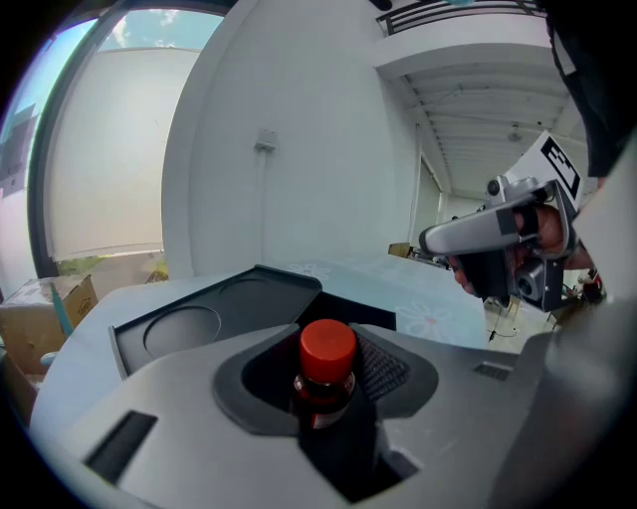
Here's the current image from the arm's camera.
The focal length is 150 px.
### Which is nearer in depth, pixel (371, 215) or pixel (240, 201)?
pixel (240, 201)

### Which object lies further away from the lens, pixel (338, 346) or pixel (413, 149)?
pixel (413, 149)

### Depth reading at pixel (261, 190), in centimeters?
approximately 57.2 cm

